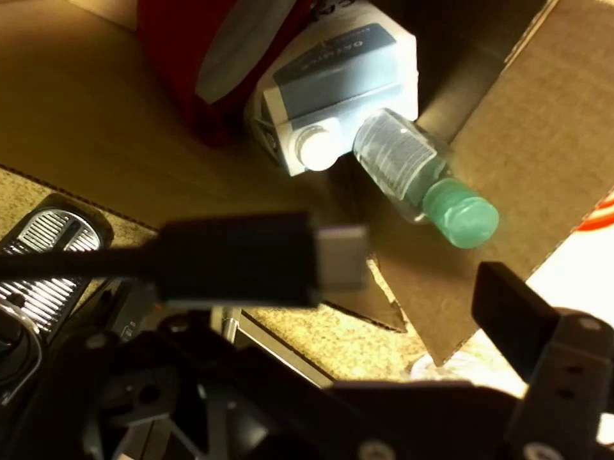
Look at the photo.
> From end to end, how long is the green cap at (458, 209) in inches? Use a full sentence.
Based on the photo, the length of the green cap at (458, 209) is estimated at 1.3 inches.
